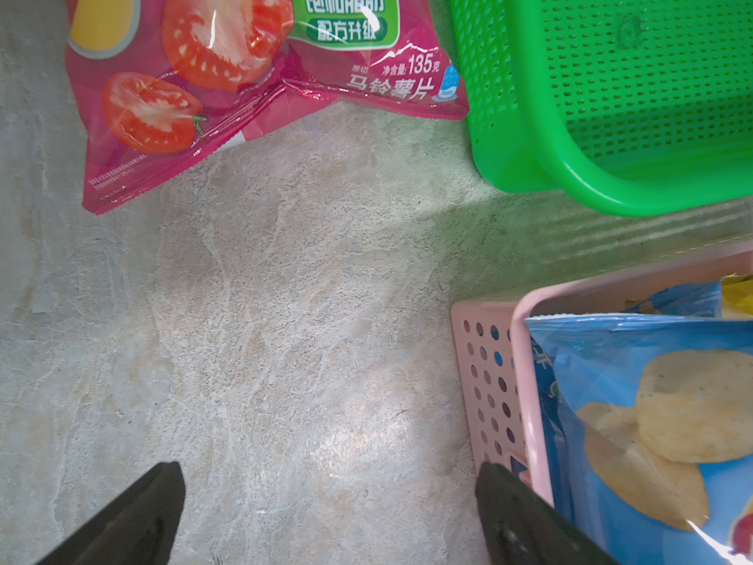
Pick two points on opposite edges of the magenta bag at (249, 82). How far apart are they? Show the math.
Physical size ≈ 16.9 cm
Edge pixels: (77, 104), (448, 58)
Apparent size = √((448 − 77)² + (104 − 58)²) = 374 px
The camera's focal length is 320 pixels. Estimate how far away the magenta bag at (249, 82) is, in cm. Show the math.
Distance from the camera = focal length × physical size ÷ apparent size = 320 × 16.9 ÷ 374 = 14.5 cm
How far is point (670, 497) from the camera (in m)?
0.127
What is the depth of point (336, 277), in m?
0.224
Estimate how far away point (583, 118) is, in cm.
25.5
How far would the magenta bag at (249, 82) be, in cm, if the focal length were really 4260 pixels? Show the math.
Distance from the camera = focal length × physical size ÷ apparent size = 4260 × 16.9 ÷ 374 = 192.5 cm
